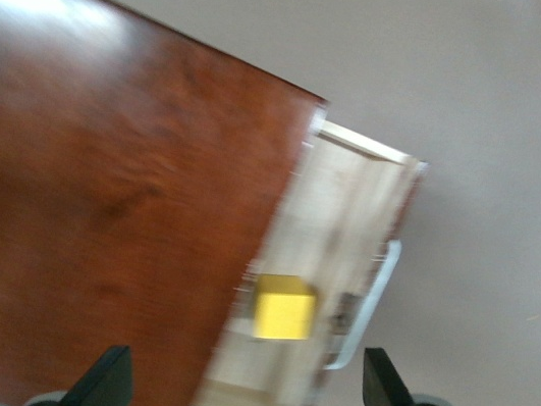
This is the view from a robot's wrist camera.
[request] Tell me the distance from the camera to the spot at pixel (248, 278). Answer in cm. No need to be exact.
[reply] 33
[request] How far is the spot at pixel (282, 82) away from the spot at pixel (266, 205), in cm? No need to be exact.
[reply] 10
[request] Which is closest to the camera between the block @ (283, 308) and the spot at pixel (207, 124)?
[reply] spot at pixel (207, 124)
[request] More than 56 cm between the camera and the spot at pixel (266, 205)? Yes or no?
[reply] No.
